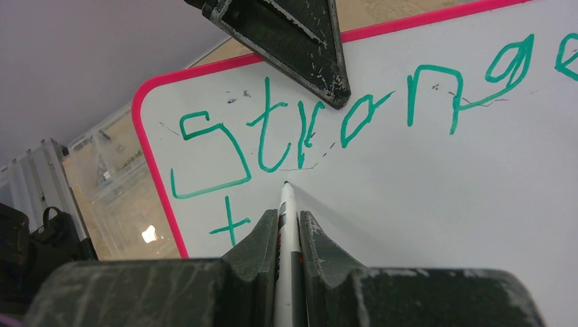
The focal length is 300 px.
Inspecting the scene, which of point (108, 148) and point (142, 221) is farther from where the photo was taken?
point (108, 148)

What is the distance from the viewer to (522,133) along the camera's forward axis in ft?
0.536

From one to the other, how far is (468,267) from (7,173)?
73.5cm

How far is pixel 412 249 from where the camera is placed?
19.3 centimetres

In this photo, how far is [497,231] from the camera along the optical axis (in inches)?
7.26

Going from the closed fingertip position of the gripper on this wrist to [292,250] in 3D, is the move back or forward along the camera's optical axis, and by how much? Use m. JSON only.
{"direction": "back", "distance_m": 0.042}

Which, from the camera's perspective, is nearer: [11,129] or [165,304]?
[165,304]

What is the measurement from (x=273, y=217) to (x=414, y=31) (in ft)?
0.399

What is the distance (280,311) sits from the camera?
84 mm

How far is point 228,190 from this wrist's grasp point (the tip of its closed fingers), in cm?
5.9

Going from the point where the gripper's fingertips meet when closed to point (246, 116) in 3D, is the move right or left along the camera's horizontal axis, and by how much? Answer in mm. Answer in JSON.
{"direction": "left", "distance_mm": 27}

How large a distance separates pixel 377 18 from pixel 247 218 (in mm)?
483

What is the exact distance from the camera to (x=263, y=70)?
168mm

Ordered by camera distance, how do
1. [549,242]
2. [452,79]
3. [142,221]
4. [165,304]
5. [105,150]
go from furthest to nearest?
1. [105,150]
2. [142,221]
3. [549,242]
4. [452,79]
5. [165,304]

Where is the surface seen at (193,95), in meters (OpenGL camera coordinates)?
(-0.060, 0.043, -0.175)

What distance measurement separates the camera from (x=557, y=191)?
17.1cm

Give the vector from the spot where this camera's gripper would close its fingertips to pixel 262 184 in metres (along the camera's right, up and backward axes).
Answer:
(-0.018, 0.015, -0.038)

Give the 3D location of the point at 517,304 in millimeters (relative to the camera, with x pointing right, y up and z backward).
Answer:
(24, -15, -32)

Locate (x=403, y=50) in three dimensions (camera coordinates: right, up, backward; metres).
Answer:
(0.059, 0.063, -0.158)

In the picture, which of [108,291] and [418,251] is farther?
[418,251]

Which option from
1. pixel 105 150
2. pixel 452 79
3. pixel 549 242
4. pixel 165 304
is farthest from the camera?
pixel 105 150

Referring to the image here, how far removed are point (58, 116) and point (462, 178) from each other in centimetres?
67.0

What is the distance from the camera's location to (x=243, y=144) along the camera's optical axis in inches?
7.11

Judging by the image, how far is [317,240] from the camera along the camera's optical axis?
99 mm

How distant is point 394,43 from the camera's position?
0.519 ft

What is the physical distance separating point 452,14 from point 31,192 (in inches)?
25.72

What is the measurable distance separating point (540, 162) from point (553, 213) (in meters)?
0.036
